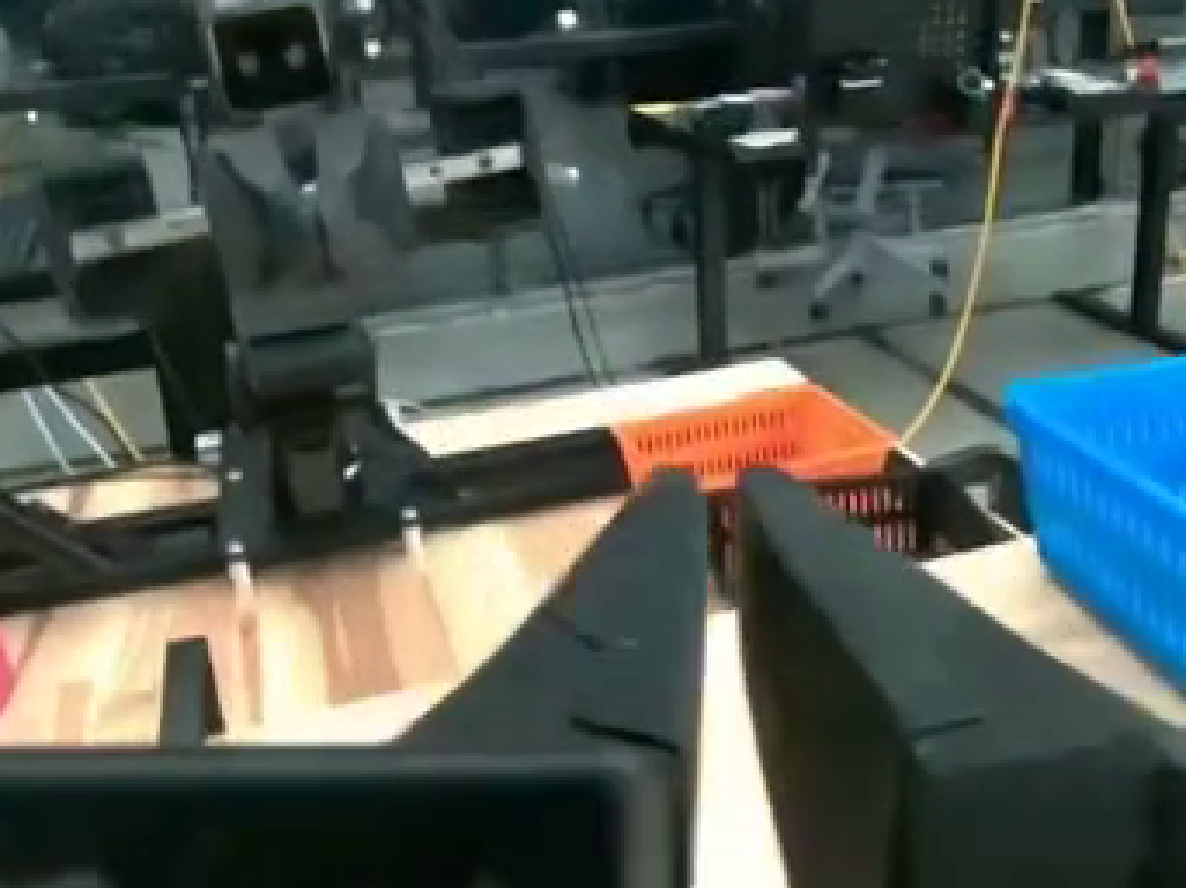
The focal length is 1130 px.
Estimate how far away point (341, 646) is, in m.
0.629
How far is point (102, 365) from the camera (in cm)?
103.4
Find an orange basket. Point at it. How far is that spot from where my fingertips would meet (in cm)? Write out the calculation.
Where the fingertips would meet: pixel (733, 514), depth ~ 10.9 cm
Orange basket: pixel (792, 431), depth ~ 80.8 cm
Forward = object depth - fingertip depth = 80.8 - 10.9 = 69.9 cm
Right of the fingertips ~ 11.0 cm
Down from the fingertips ~ 6.0 cm
Distance = sqrt(forward**2 + right**2 + down**2) = sqrt(69.9**2 + 11.0**2 + 6.0**2) = 71.0 cm
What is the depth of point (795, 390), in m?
0.815
